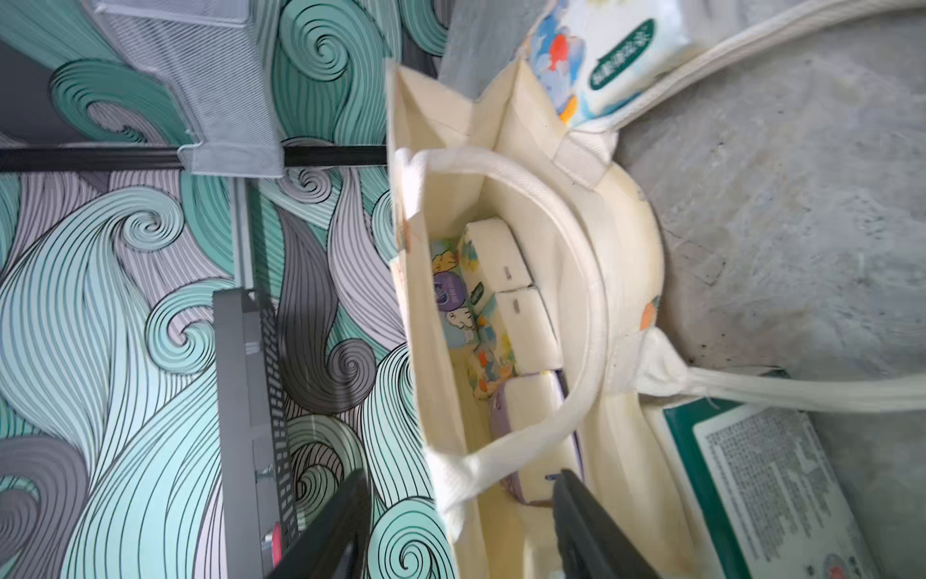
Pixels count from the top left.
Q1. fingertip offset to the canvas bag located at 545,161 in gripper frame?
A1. Right by 7.0 centimeters / up by 6.1 centimeters / forward by 21.0 centimeters.

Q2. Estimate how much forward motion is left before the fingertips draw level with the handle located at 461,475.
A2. 3.2 centimeters.

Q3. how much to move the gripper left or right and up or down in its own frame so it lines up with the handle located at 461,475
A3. Right by 0.2 centimeters / down by 4.4 centimeters.

